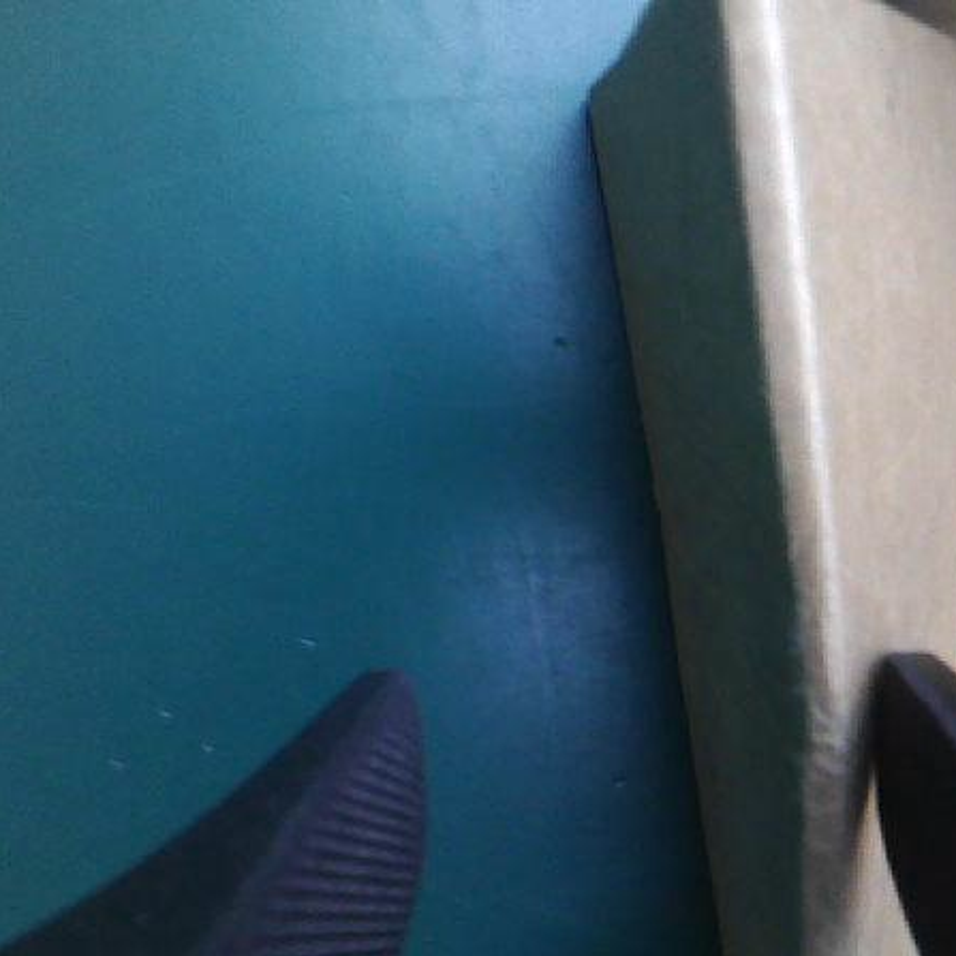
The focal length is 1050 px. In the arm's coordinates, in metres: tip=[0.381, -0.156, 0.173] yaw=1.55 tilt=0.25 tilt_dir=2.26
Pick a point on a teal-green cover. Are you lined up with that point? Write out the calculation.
Teal-green cover: pixel (217, 321)
Where the gripper would land: (557, 537)
Error right in the image ≈ -0.058 m
Error up in the image ≈ 0.043 m
Image right, in the arm's axes = (cos(yaw), sin(yaw)) = (cos(1.55), sin(1.55)) = (0.021, 1.000)
Image up, in the arm's axes = (-sin(yaw), cos(yaw)) = (-1.000, 0.021)
Move = error right × image right + error up × image up = -0.058 × (0.021, 1.000) + 0.043 × (-1.000, 0.021) = (-0.044, -0.057) m
New position = tip + move = (0.381, -0.156) + (-0.044, -0.057) = (0.337, -0.213) m
Distance to move = √((-0.044)² + (-0.057)²) = 0.072 m
Lined up (within 0.02 m)? 0.072 ≥ 0.02, so no
